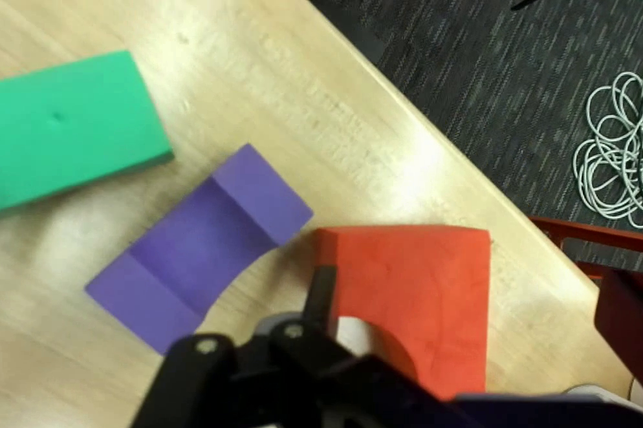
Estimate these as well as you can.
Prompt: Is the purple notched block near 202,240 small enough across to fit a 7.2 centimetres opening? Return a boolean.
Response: True

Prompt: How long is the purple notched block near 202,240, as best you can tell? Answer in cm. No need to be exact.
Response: About 8 centimetres

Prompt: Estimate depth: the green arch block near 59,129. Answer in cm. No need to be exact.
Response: About 15 centimetres

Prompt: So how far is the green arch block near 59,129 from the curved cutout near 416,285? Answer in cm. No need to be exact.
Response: About 14 centimetres

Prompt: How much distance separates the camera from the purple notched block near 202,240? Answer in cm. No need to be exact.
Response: About 18 centimetres

